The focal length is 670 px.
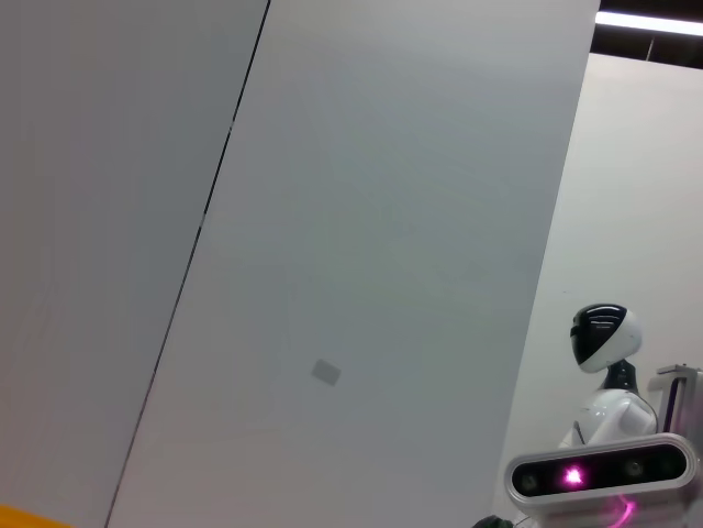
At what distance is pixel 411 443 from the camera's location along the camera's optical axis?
0.725m

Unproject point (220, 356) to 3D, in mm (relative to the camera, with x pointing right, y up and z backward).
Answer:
(-143, -105, -777)

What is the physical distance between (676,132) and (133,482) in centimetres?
305.9

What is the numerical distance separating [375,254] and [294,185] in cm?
13.2

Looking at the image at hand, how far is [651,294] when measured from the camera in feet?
9.697

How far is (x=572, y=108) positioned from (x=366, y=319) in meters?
0.340

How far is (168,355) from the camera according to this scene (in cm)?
78.7

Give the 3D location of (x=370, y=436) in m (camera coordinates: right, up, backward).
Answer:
(0.029, -0.185, -0.733)

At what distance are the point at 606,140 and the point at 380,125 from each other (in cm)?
264.2

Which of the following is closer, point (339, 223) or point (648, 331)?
point (339, 223)

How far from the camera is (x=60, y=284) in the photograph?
0.596 meters

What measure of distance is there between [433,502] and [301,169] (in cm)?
40.6

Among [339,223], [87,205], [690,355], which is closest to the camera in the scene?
[87,205]

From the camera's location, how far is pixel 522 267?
74.6cm

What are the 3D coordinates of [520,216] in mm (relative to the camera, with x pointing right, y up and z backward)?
(199, 57, -759)

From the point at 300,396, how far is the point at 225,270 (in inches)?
6.91

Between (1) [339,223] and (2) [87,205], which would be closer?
(2) [87,205]

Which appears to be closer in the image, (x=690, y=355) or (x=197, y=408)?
(x=197, y=408)

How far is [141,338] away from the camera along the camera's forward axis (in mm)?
744

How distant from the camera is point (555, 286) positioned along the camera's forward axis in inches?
118.93

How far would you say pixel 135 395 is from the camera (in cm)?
76.1

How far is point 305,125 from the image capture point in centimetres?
82.3

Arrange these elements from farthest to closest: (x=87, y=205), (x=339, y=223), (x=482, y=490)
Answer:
(x=339, y=223)
(x=482, y=490)
(x=87, y=205)
